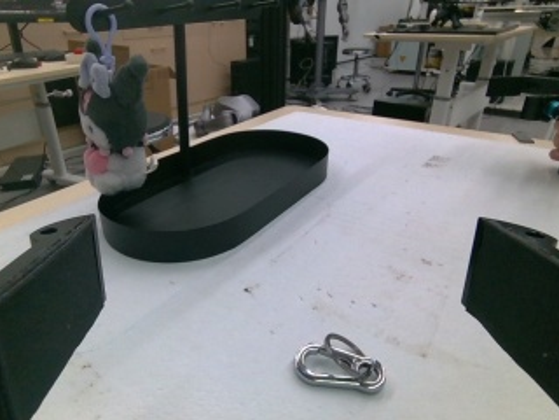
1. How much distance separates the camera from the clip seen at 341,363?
Approx. 0.22 m.
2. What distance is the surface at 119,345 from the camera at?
Approx. 0.22 m.
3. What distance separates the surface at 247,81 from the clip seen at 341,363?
Approx. 3.14 m.
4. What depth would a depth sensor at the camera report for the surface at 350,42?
Approx. 3.98 m.
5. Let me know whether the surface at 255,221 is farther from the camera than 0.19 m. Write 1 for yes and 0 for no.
1
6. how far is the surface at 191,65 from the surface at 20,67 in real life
Approx. 1.75 m.
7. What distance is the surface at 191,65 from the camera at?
Approx. 2.97 m.
